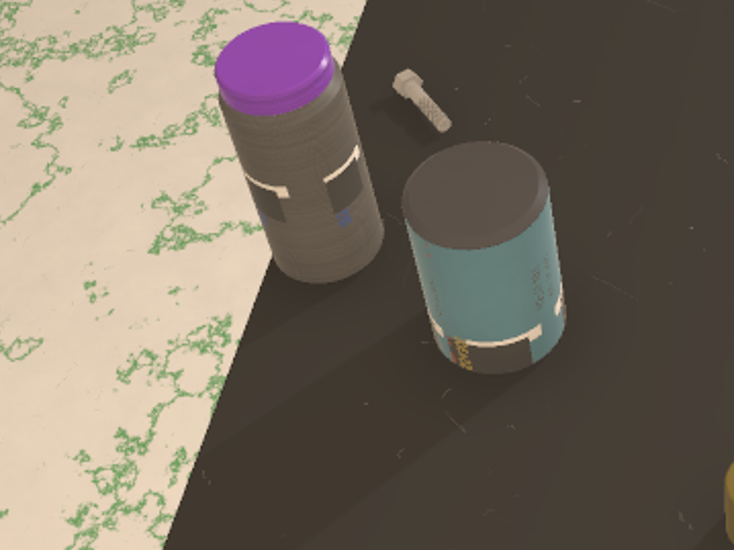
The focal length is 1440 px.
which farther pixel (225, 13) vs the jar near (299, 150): pixel (225, 13)
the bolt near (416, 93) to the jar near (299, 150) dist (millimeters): 181
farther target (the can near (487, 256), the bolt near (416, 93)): bolt
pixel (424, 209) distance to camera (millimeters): 712
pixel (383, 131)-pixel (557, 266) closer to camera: pixel (557, 266)
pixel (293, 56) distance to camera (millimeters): 746
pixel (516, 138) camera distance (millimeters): 890
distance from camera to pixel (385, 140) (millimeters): 911
